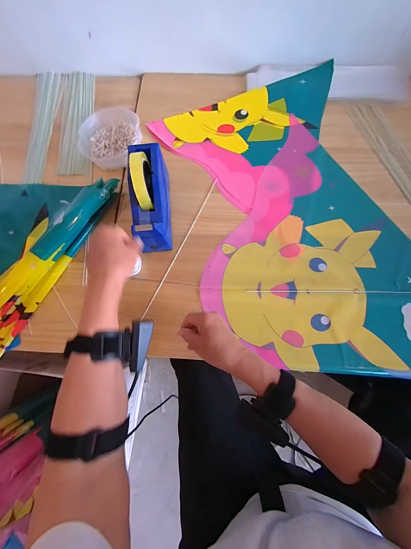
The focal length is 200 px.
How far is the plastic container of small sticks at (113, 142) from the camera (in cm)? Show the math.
Edge pixels: (78, 139), (142, 139)
Real size ≈ 16.3 cm
Apparent size = 142 - 78 = 64 px
Depth = focal length × real size / apparent size = 200 × 16.3 / 64 = 50.9 cm
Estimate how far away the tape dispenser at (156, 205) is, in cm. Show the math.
Edge pixels: (145, 143), (154, 251)
Real size ≈ 21.9 cm
Apparent size = √((154 - 145)² + (251 - 143)²) = 108 px
Depth = focal length × real size / apparent size = 200 × 21.9 / 108 = 40.6 cm
